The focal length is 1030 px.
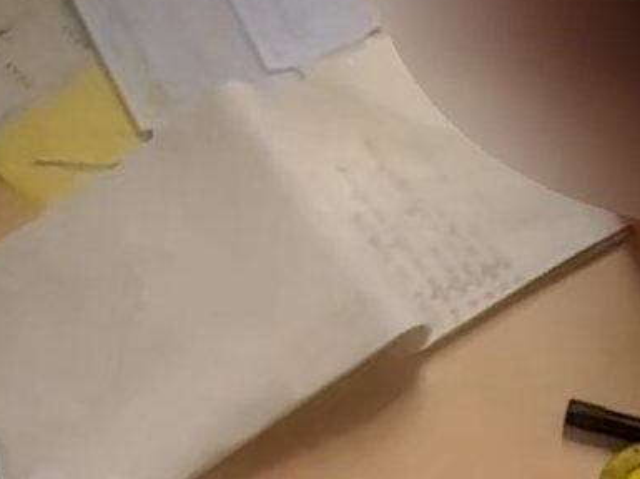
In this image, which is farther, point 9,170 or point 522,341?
point 9,170

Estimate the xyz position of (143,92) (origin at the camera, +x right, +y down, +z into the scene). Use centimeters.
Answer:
(-12.3, -10.3, 72.7)

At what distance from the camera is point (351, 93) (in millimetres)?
710

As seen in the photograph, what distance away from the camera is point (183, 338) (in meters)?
0.602

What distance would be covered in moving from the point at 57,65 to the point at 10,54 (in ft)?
0.122

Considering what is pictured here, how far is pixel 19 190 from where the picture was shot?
0.693 m

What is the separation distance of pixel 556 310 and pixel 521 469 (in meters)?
0.100

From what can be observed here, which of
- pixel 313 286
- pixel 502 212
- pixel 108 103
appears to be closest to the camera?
pixel 313 286

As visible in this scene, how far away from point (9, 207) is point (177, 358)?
0.176 metres

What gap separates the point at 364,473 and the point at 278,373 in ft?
0.249

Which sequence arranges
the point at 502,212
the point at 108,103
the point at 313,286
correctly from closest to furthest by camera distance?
the point at 313,286, the point at 502,212, the point at 108,103

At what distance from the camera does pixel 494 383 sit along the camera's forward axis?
60.1 centimetres

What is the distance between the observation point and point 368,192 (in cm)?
67.2

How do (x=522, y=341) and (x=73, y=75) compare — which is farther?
(x=73, y=75)

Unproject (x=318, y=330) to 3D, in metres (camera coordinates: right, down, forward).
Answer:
(-0.001, 0.051, 0.587)

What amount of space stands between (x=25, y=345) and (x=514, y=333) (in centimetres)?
29.5

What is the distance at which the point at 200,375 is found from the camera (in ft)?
1.937

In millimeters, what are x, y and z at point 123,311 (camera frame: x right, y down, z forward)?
(-117, 43, 624)

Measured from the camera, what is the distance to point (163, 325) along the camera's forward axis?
2.003ft

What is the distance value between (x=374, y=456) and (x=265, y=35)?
12.43 inches

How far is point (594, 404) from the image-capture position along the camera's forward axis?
58.9cm

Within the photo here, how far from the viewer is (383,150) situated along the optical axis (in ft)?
2.241

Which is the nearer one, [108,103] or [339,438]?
[339,438]
